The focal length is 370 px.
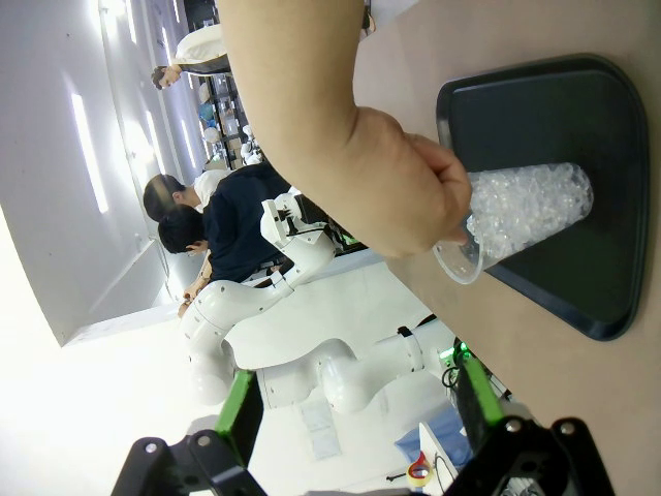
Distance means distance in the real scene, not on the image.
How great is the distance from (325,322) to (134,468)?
1.85 m

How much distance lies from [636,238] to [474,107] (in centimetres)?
26.6

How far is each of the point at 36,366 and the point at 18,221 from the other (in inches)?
38.32

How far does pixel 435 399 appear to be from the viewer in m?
2.34

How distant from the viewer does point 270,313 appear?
1859 mm

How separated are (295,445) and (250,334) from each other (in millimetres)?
979

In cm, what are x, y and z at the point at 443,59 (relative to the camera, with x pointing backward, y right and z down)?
(-44.8, 15.7, -27.8)

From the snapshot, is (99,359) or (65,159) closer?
(99,359)

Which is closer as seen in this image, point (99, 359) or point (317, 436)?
point (99, 359)

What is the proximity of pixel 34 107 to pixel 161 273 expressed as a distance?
2417 millimetres

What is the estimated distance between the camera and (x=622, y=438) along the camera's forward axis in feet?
0.92

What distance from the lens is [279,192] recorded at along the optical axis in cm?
131.7

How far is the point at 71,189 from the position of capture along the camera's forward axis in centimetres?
249.6

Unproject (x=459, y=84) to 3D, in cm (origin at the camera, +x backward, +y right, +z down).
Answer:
(-42.0, 16.5, -22.5)

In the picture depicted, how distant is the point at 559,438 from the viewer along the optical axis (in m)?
0.09

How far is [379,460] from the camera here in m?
2.47

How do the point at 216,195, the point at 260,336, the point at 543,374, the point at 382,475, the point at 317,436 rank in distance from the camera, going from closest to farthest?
the point at 543,374 < the point at 216,195 < the point at 260,336 < the point at 317,436 < the point at 382,475

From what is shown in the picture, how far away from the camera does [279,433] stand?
2226mm

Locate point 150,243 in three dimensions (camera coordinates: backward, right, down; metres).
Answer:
(-3.844, -2.033, -0.183)

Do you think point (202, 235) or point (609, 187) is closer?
point (609, 187)

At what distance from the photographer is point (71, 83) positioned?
2.54 m

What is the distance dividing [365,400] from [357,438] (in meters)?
1.78

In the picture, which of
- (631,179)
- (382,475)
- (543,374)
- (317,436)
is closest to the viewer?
(631,179)
